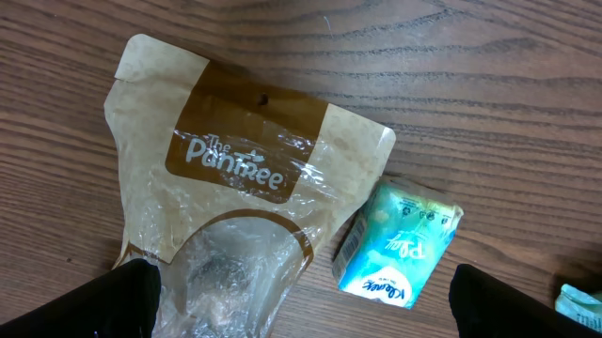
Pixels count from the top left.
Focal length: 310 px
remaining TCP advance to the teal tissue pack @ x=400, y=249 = 7 centimetres
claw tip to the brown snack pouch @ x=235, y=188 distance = 9 centimetres
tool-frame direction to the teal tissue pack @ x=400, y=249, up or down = down
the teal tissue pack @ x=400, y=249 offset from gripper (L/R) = 6 centimetres to the right
